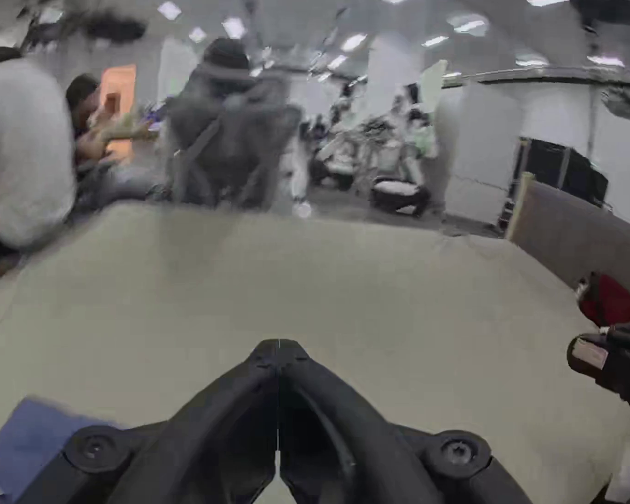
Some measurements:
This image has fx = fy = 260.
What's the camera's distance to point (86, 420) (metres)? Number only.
0.212

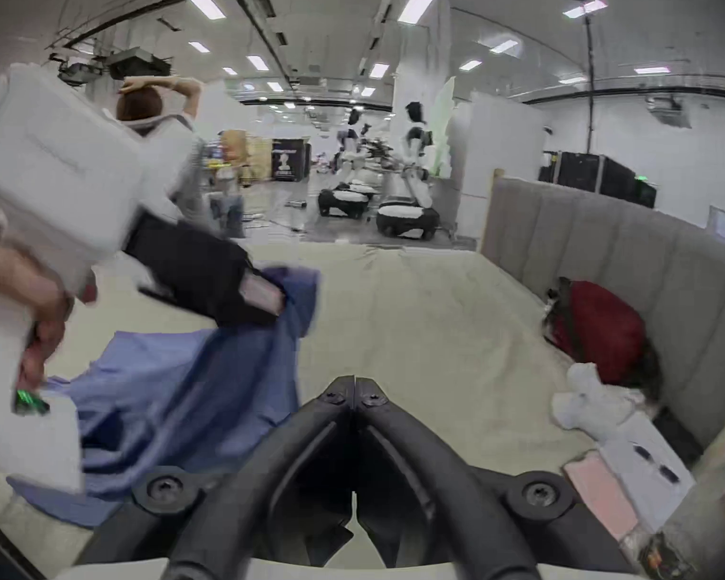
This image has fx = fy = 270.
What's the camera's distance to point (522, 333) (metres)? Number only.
0.570

